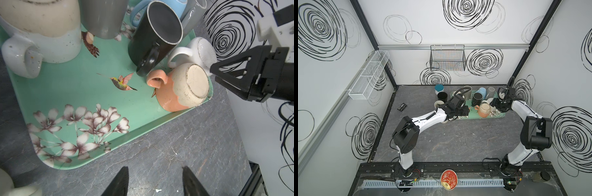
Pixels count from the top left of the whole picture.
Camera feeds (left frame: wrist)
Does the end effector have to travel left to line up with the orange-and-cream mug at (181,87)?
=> No.
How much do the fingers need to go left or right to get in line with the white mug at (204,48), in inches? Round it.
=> 5 inches right to line up with the white mug at (204,48).
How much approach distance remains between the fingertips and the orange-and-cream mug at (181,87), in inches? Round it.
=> The orange-and-cream mug at (181,87) is 6 inches ahead.
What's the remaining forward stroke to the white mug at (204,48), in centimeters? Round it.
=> Close to 24 centimeters.
